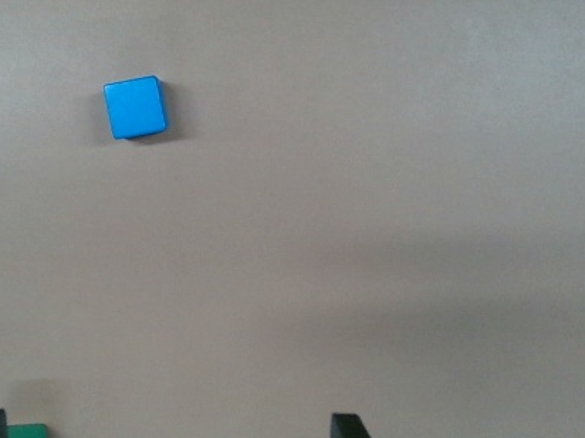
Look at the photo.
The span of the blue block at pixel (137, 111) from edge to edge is 5.0 cm.
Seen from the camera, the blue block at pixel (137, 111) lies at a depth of 49.6 cm.
